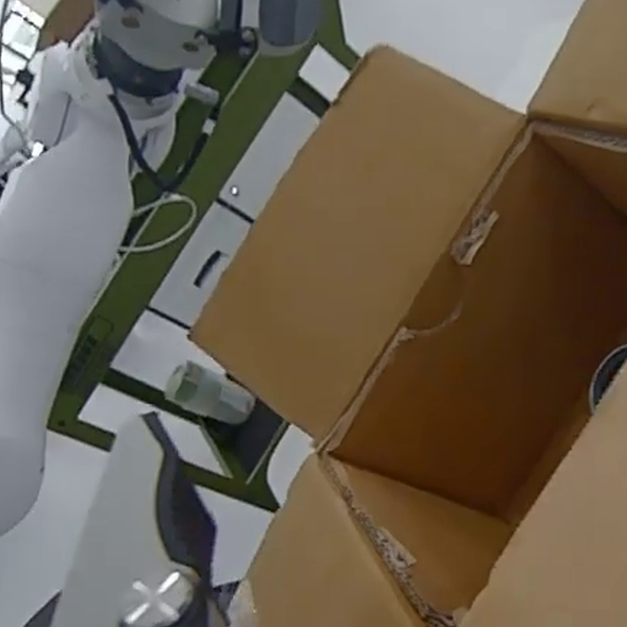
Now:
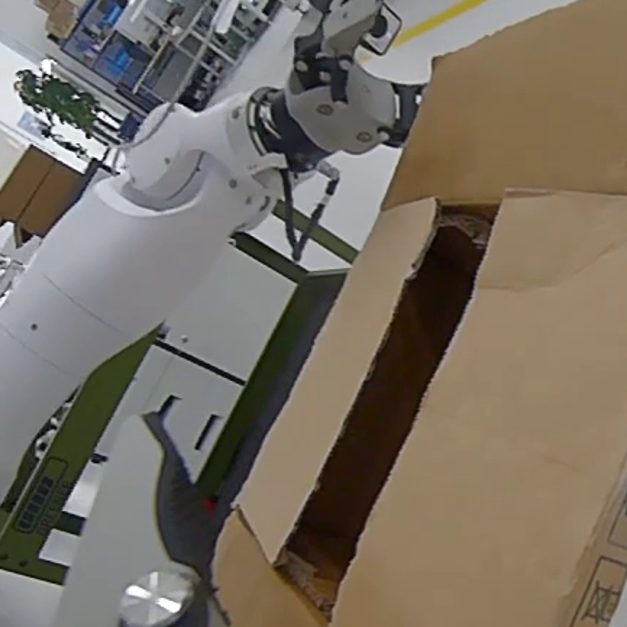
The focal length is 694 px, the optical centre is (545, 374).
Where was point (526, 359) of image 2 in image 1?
out of view
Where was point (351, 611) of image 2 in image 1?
out of view
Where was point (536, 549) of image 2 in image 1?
out of view
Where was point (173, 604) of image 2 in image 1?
on the gripper
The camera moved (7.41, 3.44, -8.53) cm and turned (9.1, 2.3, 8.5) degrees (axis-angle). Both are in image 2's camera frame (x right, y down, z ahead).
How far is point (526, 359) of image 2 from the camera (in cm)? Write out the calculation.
Same point in image 1: out of view, so can't triangulate
Estimated depth ≈ 29.7 cm
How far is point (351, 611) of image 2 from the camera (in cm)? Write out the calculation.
Same point in image 1: out of view, so can't triangulate
Estimated depth ≈ 31.3 cm
